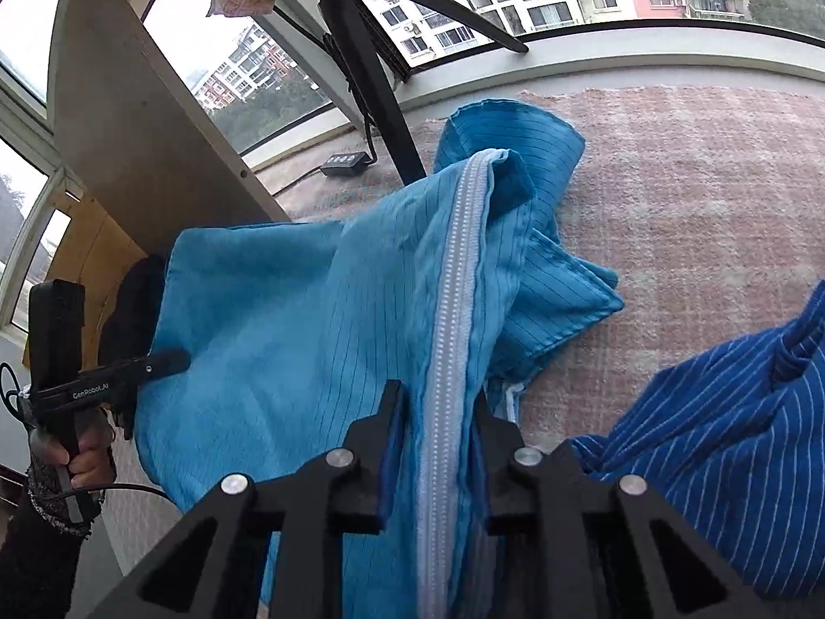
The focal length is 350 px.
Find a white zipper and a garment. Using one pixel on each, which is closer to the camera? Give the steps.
White zipper: pixel (446, 378), depth ≈ 9.6 cm
Garment: pixel (284, 298), depth ≈ 20.0 cm
Comparison: 9.6 < 20.0
Answer: white zipper
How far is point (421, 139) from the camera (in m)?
0.273
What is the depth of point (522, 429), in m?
0.145
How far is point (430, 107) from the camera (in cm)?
28.9
